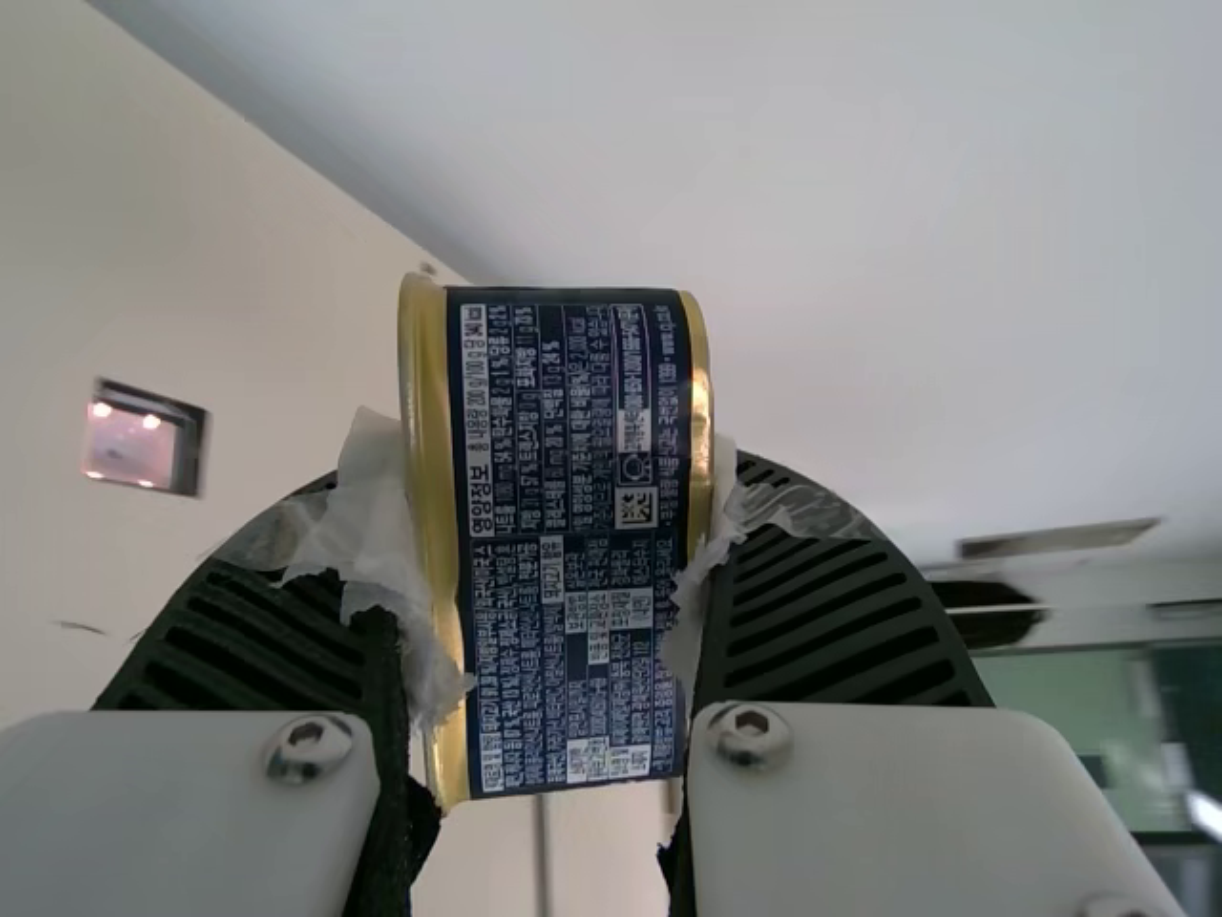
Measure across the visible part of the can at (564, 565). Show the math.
Physical span ~ 7.8 cm
Opposite edges: (551, 289), (575, 784)
Span in the image = sqrt((575 - 551)**2 + (784 - 289)**2) = 496 px
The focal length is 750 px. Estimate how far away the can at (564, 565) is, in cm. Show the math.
Depth = focal length * physical span / span in the image = 750 * 7.8 / 496 = 11.8 cm
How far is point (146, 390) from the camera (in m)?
0.388
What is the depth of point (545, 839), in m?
0.693
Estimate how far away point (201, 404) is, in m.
0.416
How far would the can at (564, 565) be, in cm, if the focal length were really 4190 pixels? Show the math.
Depth = focal length * physical span / span in the image = 4190 * 7.8 / 496 = 65.9 cm
